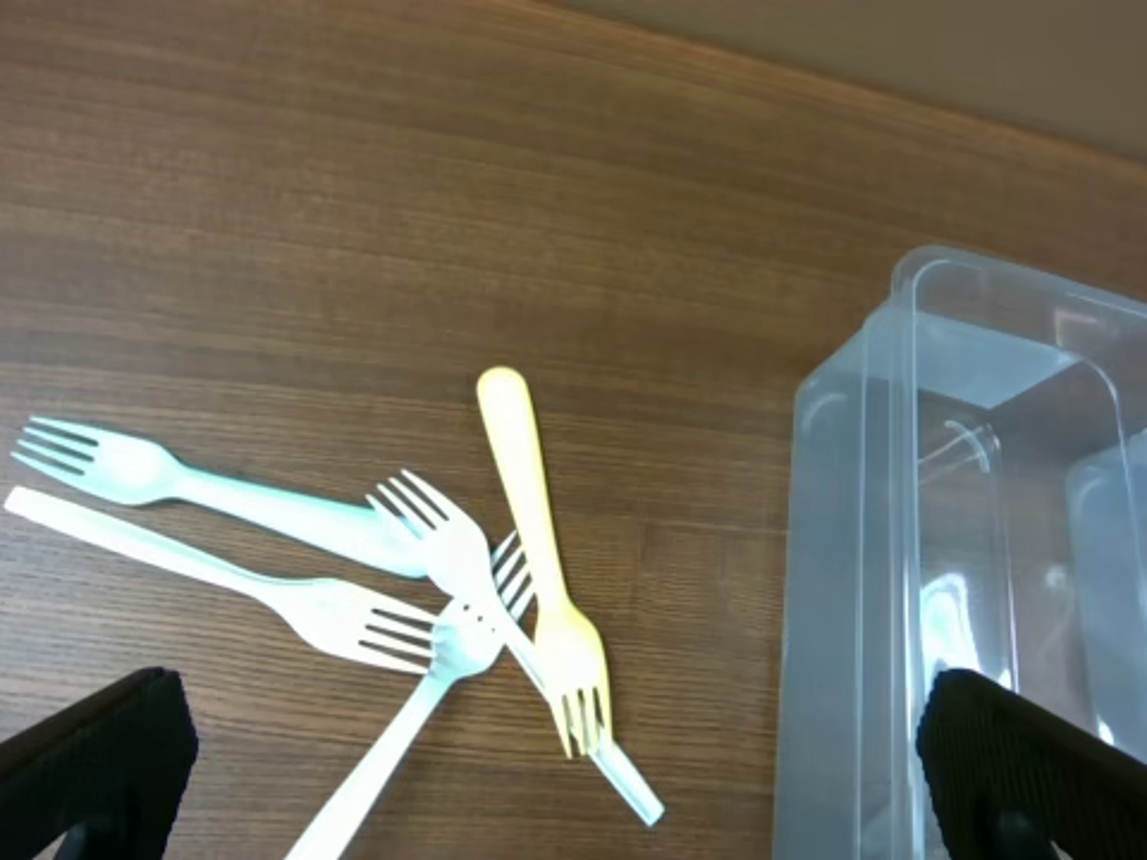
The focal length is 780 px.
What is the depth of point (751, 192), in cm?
40.9
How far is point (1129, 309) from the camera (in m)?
0.298
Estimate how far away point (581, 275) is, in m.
0.369
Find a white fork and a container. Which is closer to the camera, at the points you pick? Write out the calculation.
White fork: at (352, 622), depth ~ 29.2 cm
Container: at (1016, 550), depth ~ 36.9 cm
Comparison: 29.2 < 36.9
Closer to the camera: white fork
